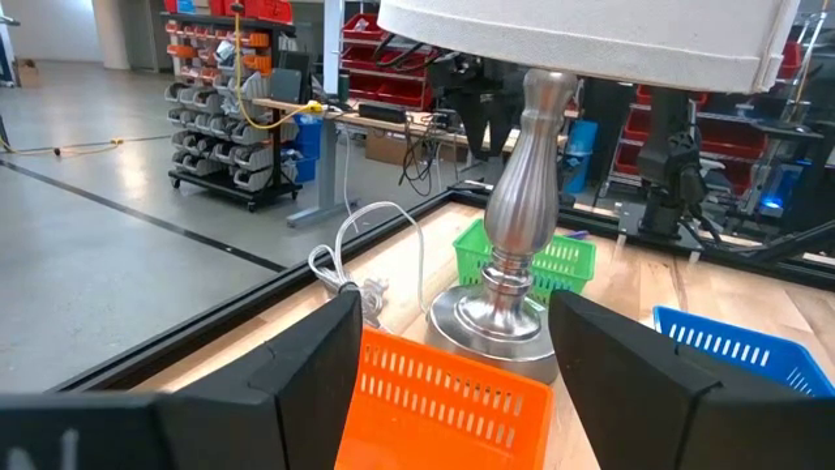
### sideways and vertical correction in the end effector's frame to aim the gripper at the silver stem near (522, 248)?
Right: 71 mm, down: 68 mm.

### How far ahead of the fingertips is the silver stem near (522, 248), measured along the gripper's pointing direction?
Roughly 221 mm.

